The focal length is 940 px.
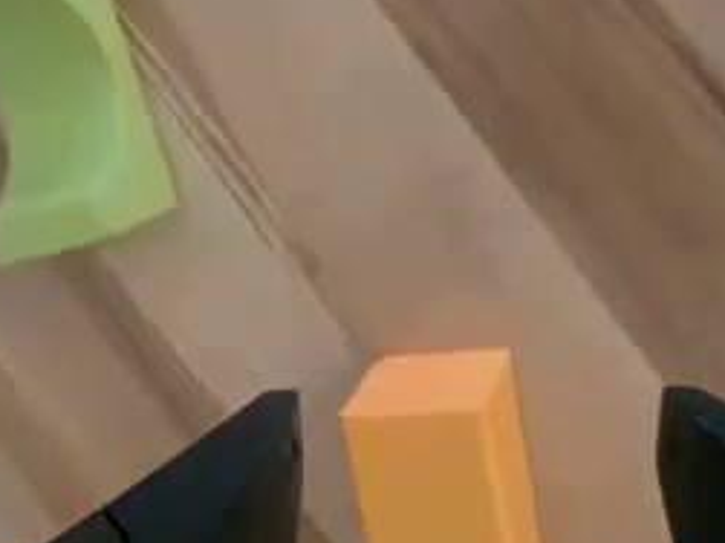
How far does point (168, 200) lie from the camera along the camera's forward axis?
0.20 meters

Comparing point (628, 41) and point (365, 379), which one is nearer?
point (628, 41)

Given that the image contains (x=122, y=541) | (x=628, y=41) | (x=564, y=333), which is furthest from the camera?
(x=564, y=333)

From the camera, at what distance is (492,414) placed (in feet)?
0.59

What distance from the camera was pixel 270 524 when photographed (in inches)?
3.44

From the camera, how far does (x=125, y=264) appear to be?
0.22m

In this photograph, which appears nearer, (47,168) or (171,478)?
(171,478)

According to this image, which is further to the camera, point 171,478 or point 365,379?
point 365,379

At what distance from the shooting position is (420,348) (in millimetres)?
206

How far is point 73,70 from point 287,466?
12.6 cm

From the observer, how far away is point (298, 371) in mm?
217

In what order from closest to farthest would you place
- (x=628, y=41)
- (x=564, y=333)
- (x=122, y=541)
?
1. (x=122, y=541)
2. (x=628, y=41)
3. (x=564, y=333)

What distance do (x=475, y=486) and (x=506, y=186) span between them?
5.9 centimetres

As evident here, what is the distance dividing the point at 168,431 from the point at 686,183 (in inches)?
5.32

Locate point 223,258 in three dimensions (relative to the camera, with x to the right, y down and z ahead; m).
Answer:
(-0.031, -0.003, 0.213)

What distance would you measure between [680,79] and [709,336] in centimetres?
5.2

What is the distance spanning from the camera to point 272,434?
93 mm

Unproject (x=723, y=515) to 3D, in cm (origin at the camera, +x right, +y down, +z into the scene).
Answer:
(3.4, 2.3, 8.7)

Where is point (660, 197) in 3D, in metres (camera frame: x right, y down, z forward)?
(0.058, -0.014, 0.180)

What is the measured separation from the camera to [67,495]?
9.85 inches

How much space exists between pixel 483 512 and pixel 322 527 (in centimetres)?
6.3

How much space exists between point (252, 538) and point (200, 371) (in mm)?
146

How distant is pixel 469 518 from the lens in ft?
0.59
